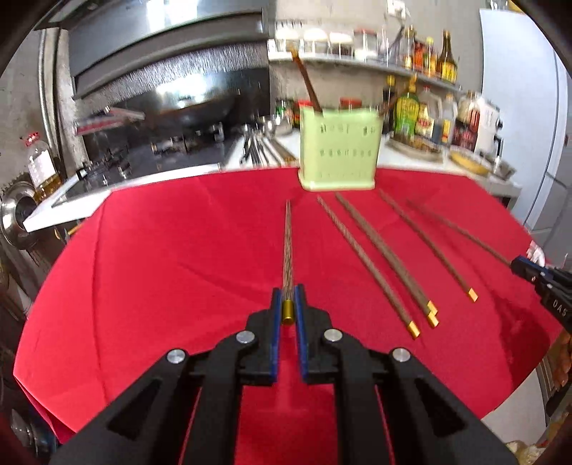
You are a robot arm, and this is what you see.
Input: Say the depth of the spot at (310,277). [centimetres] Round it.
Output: Around 23 cm
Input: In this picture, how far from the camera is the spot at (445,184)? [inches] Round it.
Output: Around 16 in
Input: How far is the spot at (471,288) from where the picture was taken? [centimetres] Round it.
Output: Around 20 cm
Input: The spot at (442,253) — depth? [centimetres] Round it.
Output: Around 24 cm
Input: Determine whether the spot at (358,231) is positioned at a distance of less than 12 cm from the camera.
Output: No
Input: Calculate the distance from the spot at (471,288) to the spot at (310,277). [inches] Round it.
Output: Around 8 in
